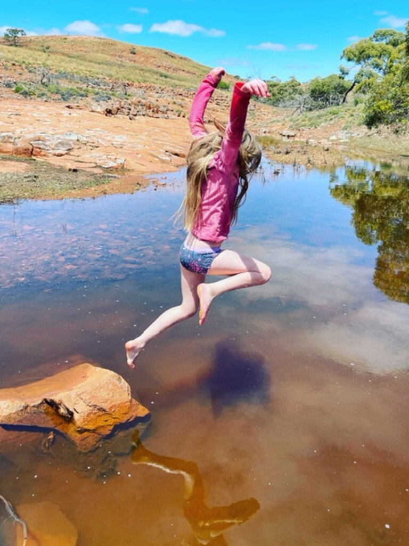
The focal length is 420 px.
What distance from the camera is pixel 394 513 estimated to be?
221 centimetres

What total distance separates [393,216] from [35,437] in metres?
8.13

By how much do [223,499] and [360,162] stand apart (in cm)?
1787

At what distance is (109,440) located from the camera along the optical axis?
104 inches

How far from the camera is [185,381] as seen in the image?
3248 millimetres

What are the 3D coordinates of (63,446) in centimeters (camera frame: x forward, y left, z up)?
(257, 87, -107)

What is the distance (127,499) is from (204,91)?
2.55m

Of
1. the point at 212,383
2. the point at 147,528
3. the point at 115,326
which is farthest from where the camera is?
the point at 115,326

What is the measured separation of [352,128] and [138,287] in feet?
98.8

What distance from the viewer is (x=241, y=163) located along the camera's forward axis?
2.62 m

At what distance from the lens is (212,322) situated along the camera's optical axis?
13.6 feet

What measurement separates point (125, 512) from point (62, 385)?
1.12 m

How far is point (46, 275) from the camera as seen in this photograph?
4973 millimetres

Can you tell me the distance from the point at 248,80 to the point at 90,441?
7.96 ft

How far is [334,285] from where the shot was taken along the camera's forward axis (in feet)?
16.5

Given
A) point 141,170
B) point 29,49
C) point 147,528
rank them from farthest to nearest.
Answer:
point 29,49, point 141,170, point 147,528

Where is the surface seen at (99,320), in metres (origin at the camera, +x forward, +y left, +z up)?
(4.07, 1.03, -0.46)

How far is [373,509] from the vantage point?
2.22 m

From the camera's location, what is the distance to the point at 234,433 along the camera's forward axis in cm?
274

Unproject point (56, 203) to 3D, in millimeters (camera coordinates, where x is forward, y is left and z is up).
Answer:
(8281, 2951, 1388)

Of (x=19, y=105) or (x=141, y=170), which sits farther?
(x=19, y=105)

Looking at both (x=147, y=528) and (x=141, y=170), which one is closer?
(x=147, y=528)

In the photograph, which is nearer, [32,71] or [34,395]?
[34,395]
